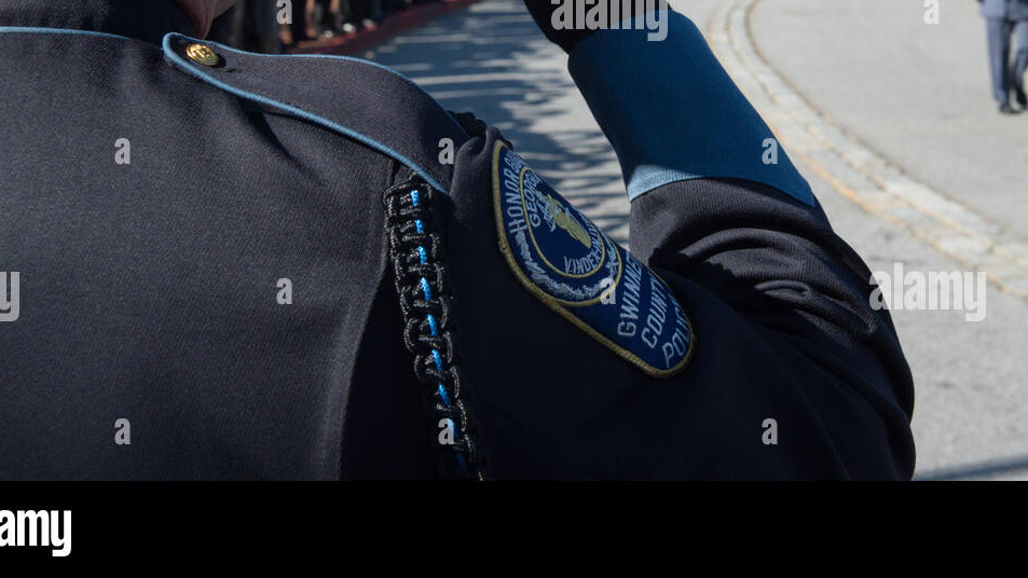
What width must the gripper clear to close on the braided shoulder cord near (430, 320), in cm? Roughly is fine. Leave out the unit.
2
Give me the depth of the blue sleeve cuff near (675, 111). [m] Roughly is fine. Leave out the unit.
1.16
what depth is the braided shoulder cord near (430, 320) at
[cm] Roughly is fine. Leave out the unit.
97
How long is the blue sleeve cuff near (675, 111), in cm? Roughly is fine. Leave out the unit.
16
